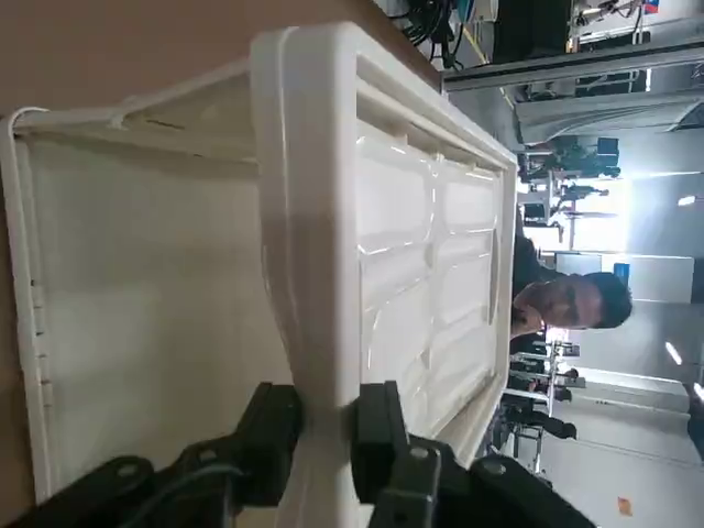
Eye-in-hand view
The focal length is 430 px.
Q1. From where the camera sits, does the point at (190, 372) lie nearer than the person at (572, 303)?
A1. yes

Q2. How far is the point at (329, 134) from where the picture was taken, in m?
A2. 0.11

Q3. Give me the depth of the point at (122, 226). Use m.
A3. 0.30

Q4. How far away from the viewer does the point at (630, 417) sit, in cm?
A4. 617

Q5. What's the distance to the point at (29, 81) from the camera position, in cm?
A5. 26

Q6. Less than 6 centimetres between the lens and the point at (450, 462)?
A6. no

